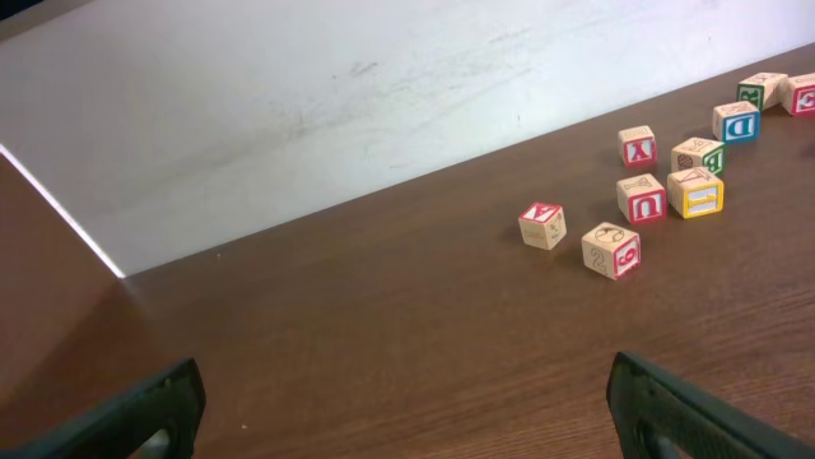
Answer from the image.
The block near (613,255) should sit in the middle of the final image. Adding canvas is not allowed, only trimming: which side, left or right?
Left.
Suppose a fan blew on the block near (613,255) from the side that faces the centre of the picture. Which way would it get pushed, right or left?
Right.
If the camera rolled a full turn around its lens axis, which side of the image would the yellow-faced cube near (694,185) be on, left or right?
Right.
